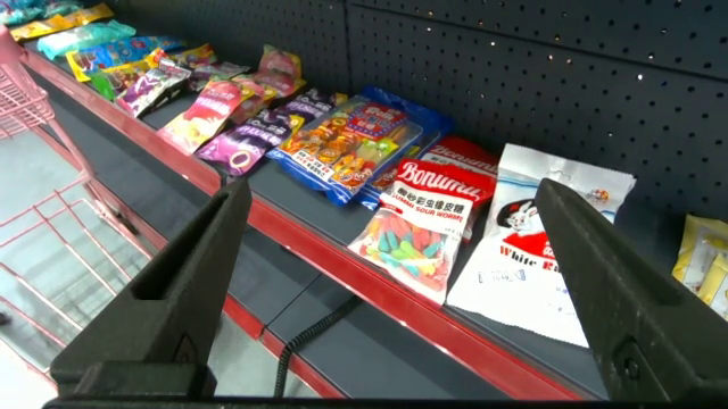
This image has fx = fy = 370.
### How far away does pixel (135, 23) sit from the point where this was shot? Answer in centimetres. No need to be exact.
That's 108 cm.

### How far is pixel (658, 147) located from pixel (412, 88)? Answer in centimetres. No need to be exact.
Best guess: 35 cm.

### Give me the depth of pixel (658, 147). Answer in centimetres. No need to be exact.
Around 46 cm.

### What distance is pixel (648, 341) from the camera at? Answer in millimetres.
Pixel (648, 341) sits about 74 mm away.

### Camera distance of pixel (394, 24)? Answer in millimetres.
Somewhere near 575 mm.

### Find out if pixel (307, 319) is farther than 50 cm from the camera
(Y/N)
Y.

